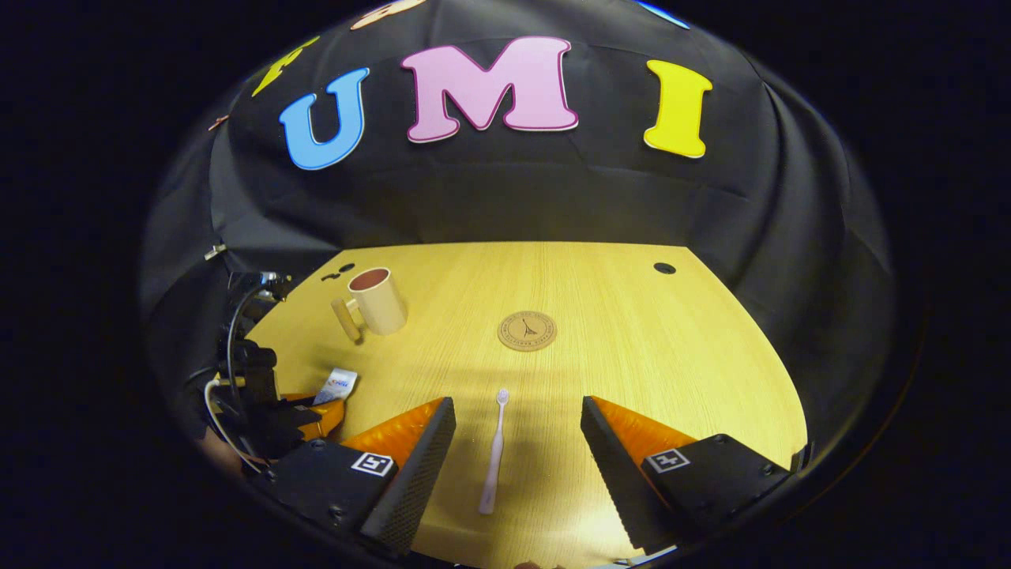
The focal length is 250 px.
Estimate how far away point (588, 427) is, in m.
0.121
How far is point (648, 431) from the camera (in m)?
0.090
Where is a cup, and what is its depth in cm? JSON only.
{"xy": [377, 301], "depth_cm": 34.6}
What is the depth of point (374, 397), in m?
0.278
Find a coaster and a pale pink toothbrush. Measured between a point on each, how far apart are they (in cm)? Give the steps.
Coaster: pixel (526, 331), depth: about 38.0 cm
Pale pink toothbrush: pixel (494, 450), depth: about 21.7 cm
Difference in the image plane: about 12.8 cm
Depth difference = 38.0 - 21.7 = 16.3 cm
Distance = sqrt(difference in the image plane^2 + depth difference^2) = sqrt(12.8^2 + 16.3^2) = 20.7 cm
